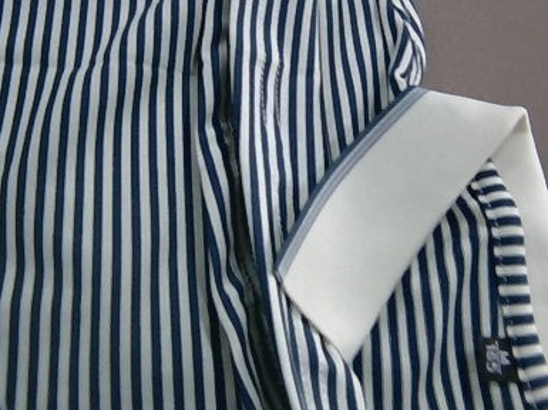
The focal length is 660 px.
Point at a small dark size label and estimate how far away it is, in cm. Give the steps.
Position in the image: (496, 356)
Edges: (498, 338), (498, 380)
Span in pixels = 380 - 338 = 42 px
True span: about 1.3 cm
Distance = focal length * true span / span in pixels = 660 * 1.3 / 42 = 20.4 cm
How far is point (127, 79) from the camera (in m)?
0.24
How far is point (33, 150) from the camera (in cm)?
22.1
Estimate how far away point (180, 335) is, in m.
0.20
